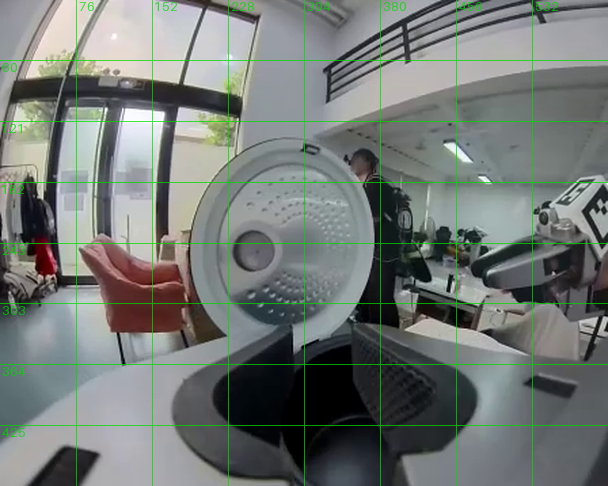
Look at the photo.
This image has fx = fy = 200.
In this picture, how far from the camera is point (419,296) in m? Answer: 1.9 m
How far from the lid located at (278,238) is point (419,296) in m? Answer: 2.1 m
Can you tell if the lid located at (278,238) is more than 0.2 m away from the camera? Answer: yep
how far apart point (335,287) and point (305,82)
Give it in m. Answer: 3.7 m
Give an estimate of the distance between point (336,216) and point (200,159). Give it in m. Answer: 3.0 m
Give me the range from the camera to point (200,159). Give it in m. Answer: 2.6 m
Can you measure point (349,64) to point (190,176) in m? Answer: 2.9 m
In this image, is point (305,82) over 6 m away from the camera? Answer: nope
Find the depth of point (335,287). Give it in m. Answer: 0.3 m
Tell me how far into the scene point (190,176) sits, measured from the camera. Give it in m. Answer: 2.6 m
